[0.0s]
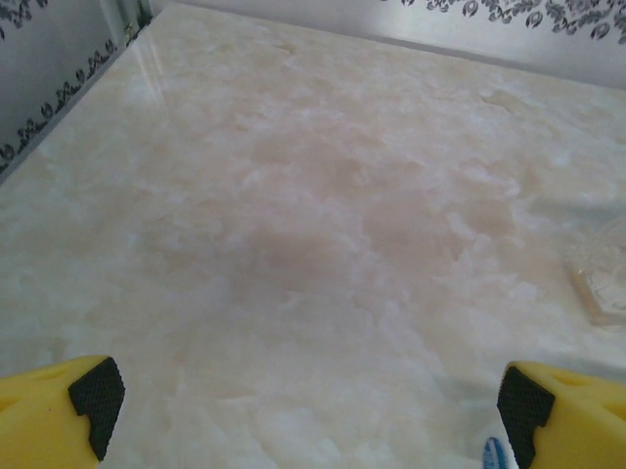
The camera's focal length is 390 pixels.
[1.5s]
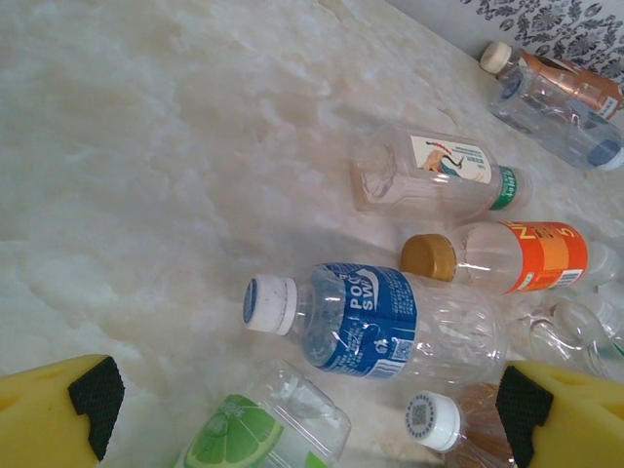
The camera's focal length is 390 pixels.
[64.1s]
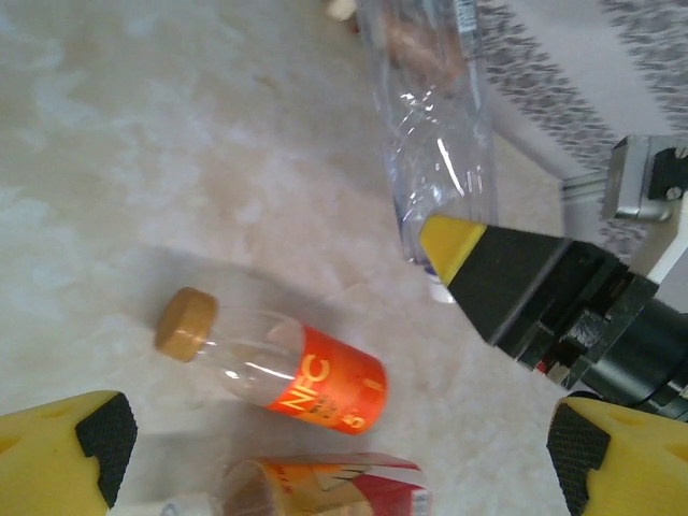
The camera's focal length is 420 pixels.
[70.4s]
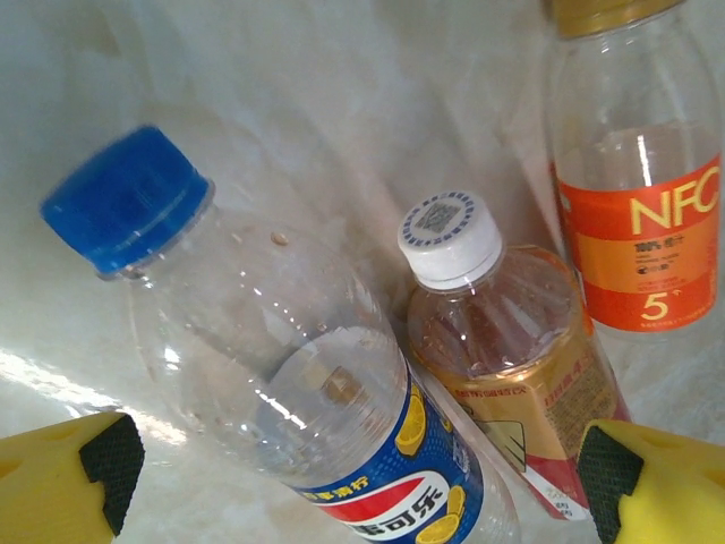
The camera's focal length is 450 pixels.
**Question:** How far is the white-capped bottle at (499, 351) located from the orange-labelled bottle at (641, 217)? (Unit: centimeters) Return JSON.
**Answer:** {"result_cm": 8.2}

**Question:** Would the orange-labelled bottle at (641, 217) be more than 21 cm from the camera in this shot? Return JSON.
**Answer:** {"result": false}

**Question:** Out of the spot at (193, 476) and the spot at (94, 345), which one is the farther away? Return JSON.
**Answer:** {"result": "spot at (193, 476)"}

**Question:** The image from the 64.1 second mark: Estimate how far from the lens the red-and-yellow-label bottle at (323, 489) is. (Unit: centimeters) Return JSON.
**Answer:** {"result_cm": 25.0}

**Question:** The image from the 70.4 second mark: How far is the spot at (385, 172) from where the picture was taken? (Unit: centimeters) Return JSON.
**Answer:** {"result_cm": 16.3}

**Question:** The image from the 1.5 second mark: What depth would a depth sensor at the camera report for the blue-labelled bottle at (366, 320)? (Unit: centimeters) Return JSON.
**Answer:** {"result_cm": 19.8}

